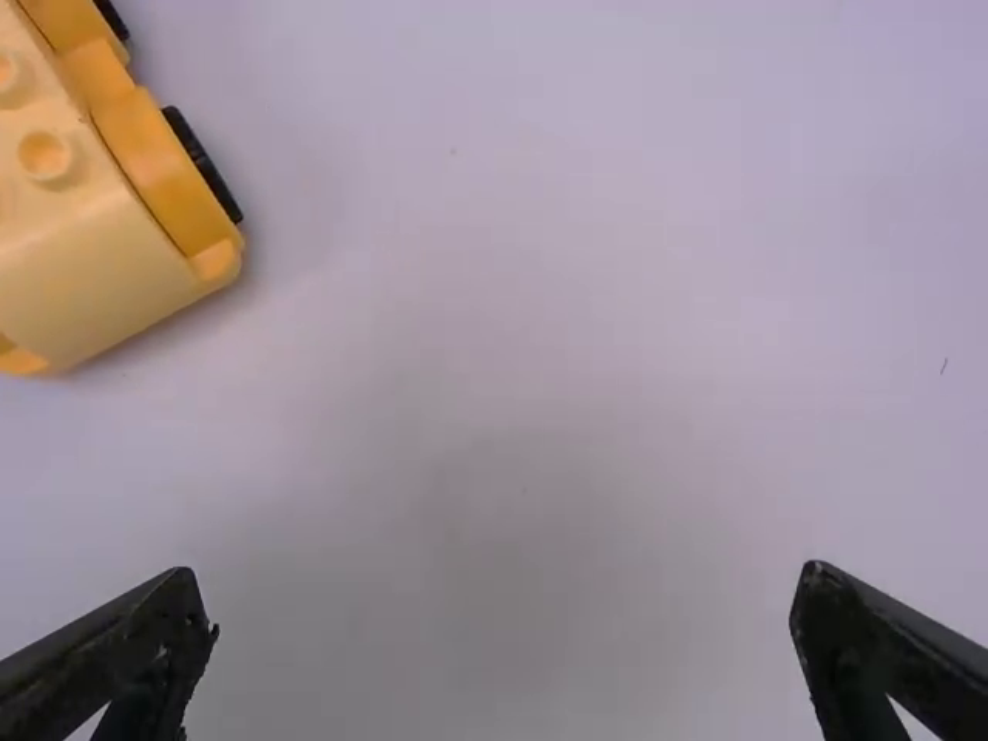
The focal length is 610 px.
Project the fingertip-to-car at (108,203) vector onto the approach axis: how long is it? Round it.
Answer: About 4 cm along the axis.
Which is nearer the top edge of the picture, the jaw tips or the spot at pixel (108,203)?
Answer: The spot at pixel (108,203) is closer to the top edge than the jaw tips.
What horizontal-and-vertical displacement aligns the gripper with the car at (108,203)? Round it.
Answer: Slide 7 cm left and 5 cm up.
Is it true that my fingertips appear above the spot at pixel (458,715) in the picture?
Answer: Yes.
